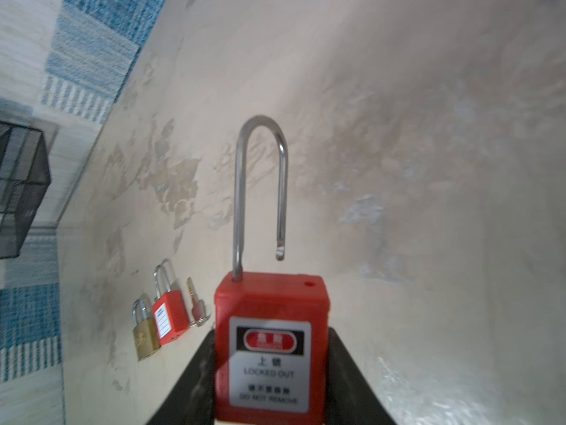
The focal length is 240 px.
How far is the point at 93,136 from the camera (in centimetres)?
53.1

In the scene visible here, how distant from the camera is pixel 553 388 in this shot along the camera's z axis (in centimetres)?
11.9

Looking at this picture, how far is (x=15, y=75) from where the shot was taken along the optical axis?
386 millimetres

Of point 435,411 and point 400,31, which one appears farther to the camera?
point 400,31

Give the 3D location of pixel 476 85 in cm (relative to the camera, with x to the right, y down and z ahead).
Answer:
(10.9, -6.7, 14.1)

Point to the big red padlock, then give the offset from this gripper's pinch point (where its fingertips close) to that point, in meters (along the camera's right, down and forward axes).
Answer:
[270, 305], offset (0.002, -0.021, -0.017)

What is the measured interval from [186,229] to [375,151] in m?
0.228

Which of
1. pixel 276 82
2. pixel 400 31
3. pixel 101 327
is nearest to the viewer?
pixel 400 31

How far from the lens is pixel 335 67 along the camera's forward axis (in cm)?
19.0

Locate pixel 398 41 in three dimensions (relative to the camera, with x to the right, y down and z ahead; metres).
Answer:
(0.077, -0.108, 0.165)

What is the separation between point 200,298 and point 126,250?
20.7 centimetres

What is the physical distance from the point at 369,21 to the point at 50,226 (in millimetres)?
953

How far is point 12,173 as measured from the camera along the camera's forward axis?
49.6 centimetres

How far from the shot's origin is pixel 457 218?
142 mm

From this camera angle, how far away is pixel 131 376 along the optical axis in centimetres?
35.2

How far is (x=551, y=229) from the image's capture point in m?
0.122

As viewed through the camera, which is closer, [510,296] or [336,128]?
[510,296]
